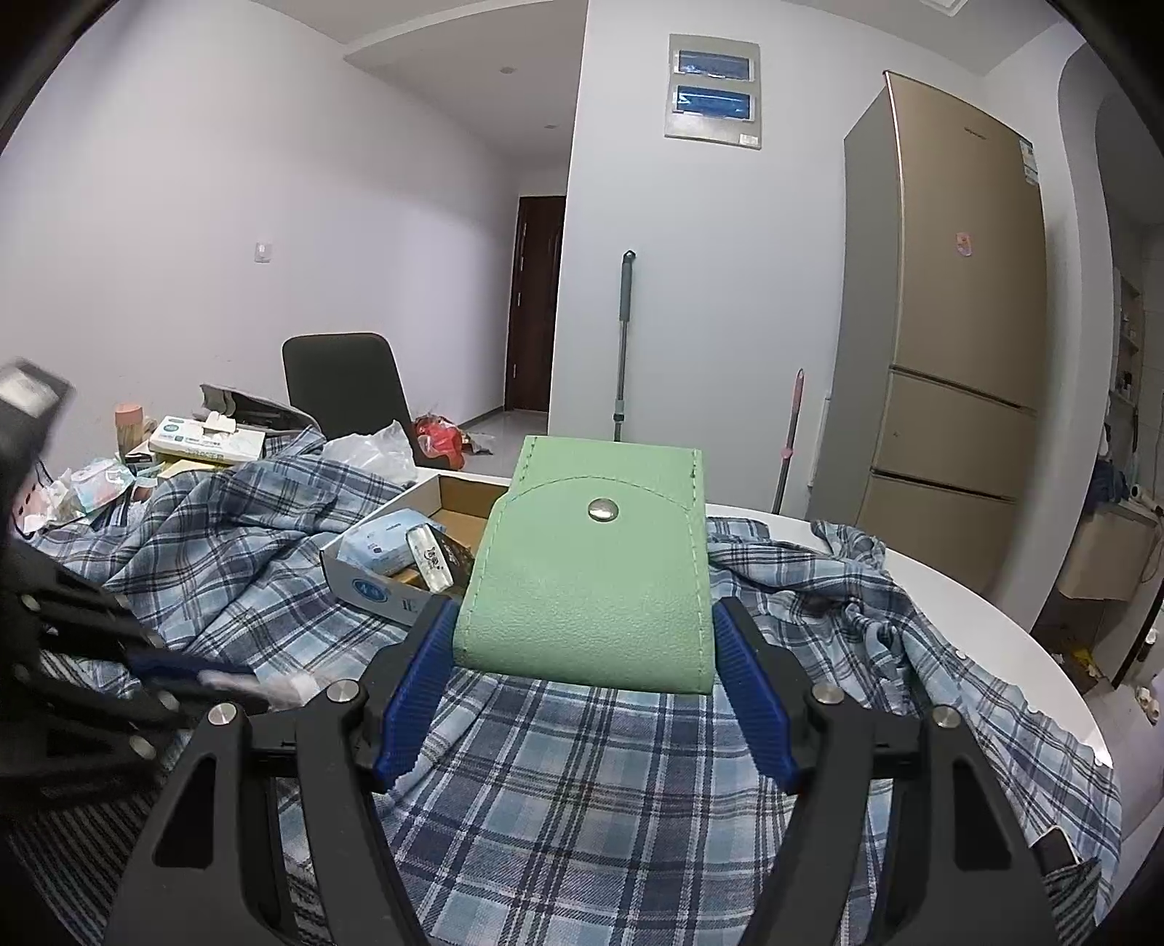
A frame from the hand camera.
Q1. Going by the image alone, is the fridge at (931,422) on the right or the left of the green snap pouch?
A1. Right

Q2. The green snap pouch narrower than 5 inches? Answer yes or no.
A2. Yes

Q3. Toward the fridge at (931,422) in the image: is the green snap pouch moved up or down?
A3. Up

Q4. If the robot picked up the box at (458,503), which horizontal direction would it need to carry it to reach the fridge at (931,422)?
A4. Right

Q5. If the fridge at (931,422) were pushed to the box at (458,503), would it move closer to the viewer or farther from the viewer?
A5. Closer

Q6. If the green snap pouch stays put, does the box at (458,503) need a nudge closer to the camera or farther from the camera to meet it?
A6. Closer

